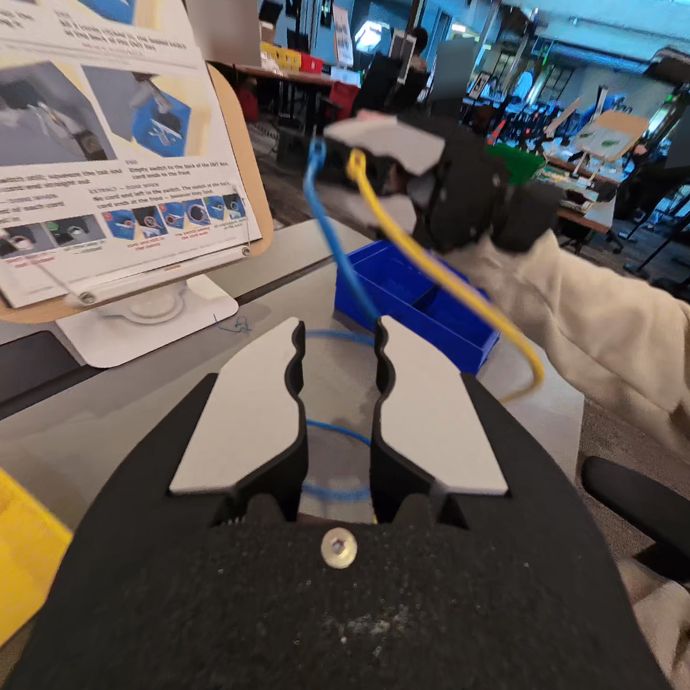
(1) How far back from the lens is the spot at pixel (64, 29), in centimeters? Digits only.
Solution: 27
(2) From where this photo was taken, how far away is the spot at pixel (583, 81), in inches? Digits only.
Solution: 189
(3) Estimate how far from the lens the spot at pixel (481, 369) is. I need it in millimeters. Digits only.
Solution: 550
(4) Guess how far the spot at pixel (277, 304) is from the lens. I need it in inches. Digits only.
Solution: 22
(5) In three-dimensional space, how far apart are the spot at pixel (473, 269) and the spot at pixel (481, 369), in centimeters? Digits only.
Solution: 27
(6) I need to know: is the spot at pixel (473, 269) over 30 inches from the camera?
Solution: No
